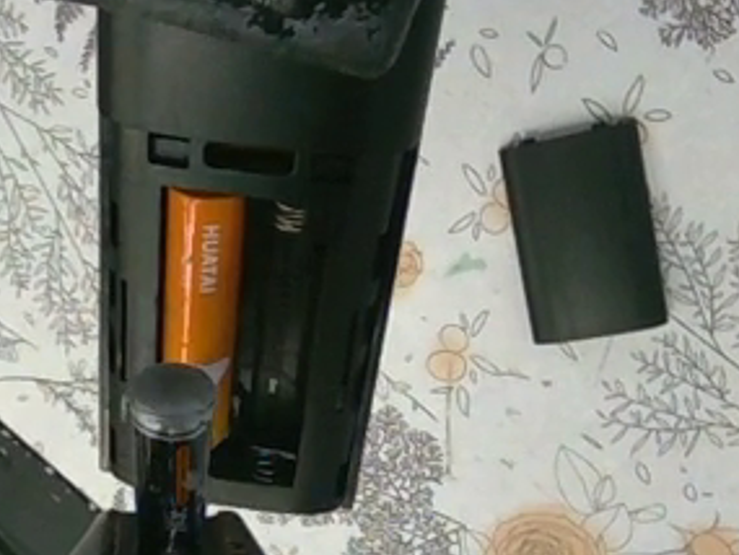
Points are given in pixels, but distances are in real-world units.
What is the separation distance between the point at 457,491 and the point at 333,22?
29.5cm

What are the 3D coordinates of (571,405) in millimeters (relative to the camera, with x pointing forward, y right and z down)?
(376, 64, 42)

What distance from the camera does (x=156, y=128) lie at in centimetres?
13.5

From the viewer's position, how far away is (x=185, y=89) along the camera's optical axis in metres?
0.13

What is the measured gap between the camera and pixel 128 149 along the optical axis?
0.14 metres

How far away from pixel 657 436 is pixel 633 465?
0.040 ft

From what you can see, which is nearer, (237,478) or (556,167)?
(237,478)

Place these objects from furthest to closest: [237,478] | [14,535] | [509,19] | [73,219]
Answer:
[14,535] → [73,219] → [509,19] → [237,478]

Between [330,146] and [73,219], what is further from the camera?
[73,219]

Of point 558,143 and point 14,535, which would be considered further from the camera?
point 14,535

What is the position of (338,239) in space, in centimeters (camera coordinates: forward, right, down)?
(14.4, -0.4, -0.5)

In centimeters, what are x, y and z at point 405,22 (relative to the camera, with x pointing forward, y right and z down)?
(11.9, 0.3, -2.6)

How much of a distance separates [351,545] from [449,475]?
0.156 feet

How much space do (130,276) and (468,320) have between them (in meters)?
0.24

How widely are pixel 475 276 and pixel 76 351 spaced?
151 millimetres

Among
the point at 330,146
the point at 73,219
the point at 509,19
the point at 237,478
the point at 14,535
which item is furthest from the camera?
the point at 14,535

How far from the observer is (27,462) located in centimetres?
43.0

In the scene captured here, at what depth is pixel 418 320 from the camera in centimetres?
38.0

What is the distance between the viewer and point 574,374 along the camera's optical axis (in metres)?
0.37

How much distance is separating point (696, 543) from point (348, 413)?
0.26 meters

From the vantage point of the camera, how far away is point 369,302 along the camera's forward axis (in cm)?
15.0

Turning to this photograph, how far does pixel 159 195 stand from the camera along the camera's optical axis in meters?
0.14

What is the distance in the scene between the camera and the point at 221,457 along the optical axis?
163 millimetres
